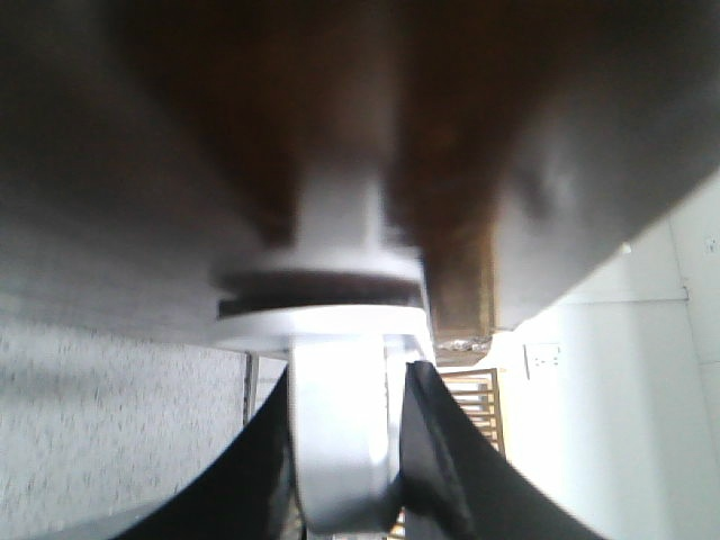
The distance between the lens and the spot at pixel column 676, row 125 is 5.3 cm.
The camera sees the spot at pixel column 568, row 127 at a depth of 5.2 cm.
How much farther the spot at pixel column 282, row 411 is than the spot at pixel column 228, row 218 from the camera: 2.1 cm.
Looking through the camera, the spot at pixel column 183, row 243 is about 7.1 cm away.
The estimated depth of the spot at pixel column 458, row 433 from the camera is 7.7 cm.
Relative to the camera, the spot at pixel column 231, row 459 sits at a depth of 7.4 cm.
The direct distance between the spot at pixel column 282, row 411 and the spot at pixel column 676, row 125 works out to 6.4 cm.
